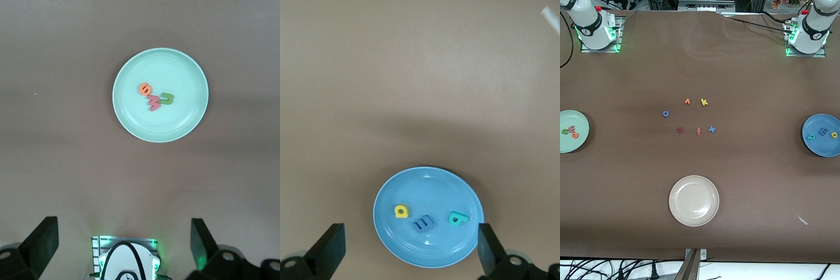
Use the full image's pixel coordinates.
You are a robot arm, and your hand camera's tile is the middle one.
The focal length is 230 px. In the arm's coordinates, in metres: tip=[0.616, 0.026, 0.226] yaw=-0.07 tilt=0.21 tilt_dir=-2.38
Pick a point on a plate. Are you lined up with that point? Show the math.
Plate: pixel (430, 248)
Spot straight below the gripper: (439, 144)
Error right in the image ≈ -0.017 m
Error up in the image ≈ -0.203 m
Image right, in the arm's axes = (cos(yaw), sin(yaw)) = (cos(-0.07), sin(-0.07)) = (0.998, -0.070)
Image up, in the arm's axes = (-sin(yaw), cos(yaw)) = (0.070, 0.998)
Move = error right · image right + error up · image up = -0.017 · (0.998, -0.070) + (-0.203) · (0.070, 0.998) = (-0.031, -0.201) m
Target = tip + move = (0.616, 0.026) + (-0.031, -0.201) = (0.585, -0.175) m
Length of the move = √((-0.031)² + (-0.201)²) = 0.203 m
Lined up (within 0.02 m)? 0.203 ≥ 0.02, so no
